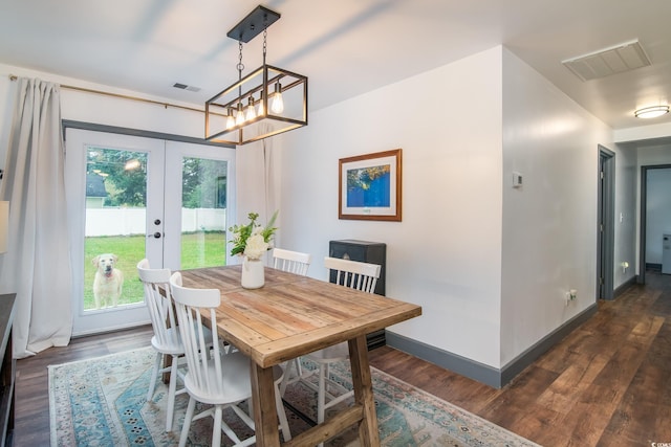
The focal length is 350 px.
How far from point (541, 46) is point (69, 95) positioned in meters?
4.04

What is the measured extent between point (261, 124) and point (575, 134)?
352 centimetres

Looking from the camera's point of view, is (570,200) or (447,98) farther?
(570,200)

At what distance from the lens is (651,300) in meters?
4.91

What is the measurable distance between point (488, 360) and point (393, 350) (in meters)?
0.86

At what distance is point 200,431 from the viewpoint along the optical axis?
76.1 inches

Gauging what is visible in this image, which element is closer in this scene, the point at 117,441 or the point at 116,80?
the point at 117,441

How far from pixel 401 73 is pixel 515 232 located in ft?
5.35

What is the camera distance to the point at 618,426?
80.2 inches

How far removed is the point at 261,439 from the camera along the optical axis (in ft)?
4.55

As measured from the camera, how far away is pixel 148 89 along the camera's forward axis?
11.5 ft

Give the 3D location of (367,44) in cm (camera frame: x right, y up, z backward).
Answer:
(23, 129, -249)

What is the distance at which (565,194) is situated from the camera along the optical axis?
3453mm

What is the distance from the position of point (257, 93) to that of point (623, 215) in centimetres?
567

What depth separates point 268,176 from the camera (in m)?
4.39

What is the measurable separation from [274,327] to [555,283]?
2966 millimetres

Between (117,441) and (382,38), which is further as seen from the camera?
(382,38)

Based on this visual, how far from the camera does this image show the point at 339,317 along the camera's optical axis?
160 centimetres

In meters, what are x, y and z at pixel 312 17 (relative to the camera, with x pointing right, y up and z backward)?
(-0.14, 1.28, -2.15)

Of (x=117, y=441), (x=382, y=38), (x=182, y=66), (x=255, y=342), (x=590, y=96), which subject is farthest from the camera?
(x=590, y=96)

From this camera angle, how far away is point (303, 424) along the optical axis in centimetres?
202

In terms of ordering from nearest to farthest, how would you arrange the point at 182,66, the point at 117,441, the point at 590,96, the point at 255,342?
the point at 255,342 < the point at 117,441 < the point at 182,66 < the point at 590,96

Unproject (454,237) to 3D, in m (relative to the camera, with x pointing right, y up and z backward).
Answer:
(0.95, -0.11, -2.75)
